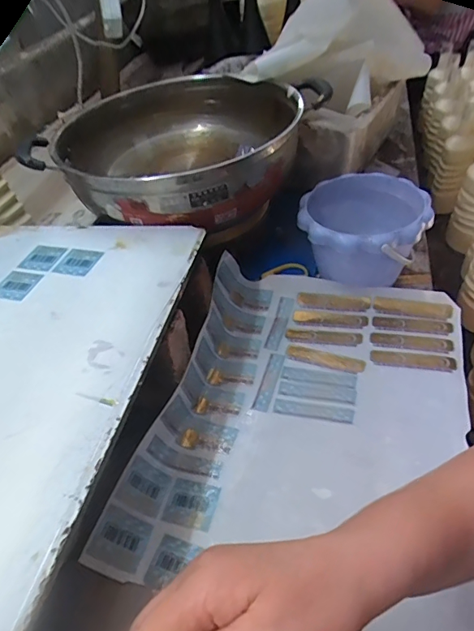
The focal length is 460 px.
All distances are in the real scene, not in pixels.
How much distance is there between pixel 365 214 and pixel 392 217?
0.04 meters

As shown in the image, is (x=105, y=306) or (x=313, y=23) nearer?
(x=105, y=306)

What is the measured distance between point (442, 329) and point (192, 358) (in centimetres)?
30.1

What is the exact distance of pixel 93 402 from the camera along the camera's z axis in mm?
374

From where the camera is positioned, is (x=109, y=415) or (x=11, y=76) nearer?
(x=109, y=415)

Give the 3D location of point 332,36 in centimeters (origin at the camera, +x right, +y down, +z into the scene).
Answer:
(13.2, -38.5, 63.1)

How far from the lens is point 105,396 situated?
0.38 meters

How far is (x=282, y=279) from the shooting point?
61.6 centimetres

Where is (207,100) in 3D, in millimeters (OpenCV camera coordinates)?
(-45, -324, 687)

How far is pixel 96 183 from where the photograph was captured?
52.3cm

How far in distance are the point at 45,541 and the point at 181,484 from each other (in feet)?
0.54

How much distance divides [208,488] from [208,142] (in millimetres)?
500

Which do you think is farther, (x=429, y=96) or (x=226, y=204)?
(x=429, y=96)

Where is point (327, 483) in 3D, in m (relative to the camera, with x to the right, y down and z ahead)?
(0.085, 0.158, 0.429)

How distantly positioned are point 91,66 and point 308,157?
746 mm

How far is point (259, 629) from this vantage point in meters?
0.20

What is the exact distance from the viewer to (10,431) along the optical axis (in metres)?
0.37

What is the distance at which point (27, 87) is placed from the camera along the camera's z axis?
111.2 cm

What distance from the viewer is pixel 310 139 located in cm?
68.9

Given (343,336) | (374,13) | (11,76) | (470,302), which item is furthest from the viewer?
(11,76)

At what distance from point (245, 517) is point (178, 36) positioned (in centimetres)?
136.0

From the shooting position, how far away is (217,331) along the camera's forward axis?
0.56 m

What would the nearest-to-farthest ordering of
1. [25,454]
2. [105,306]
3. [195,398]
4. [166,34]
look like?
[25,454] < [105,306] < [195,398] < [166,34]
